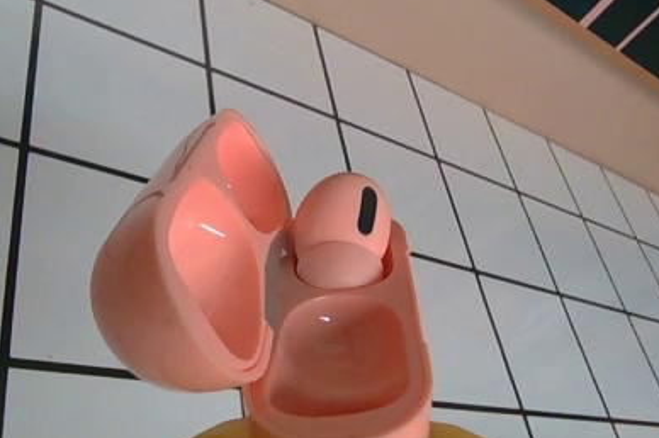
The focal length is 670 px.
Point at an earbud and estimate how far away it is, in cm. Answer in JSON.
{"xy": [342, 230], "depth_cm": 9.8}
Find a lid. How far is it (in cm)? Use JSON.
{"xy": [179, 286], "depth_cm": 6.6}
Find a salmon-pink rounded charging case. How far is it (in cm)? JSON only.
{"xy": [321, 396], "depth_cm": 8.0}
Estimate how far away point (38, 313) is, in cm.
25.5
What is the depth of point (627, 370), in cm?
52.2
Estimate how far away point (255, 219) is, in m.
0.10
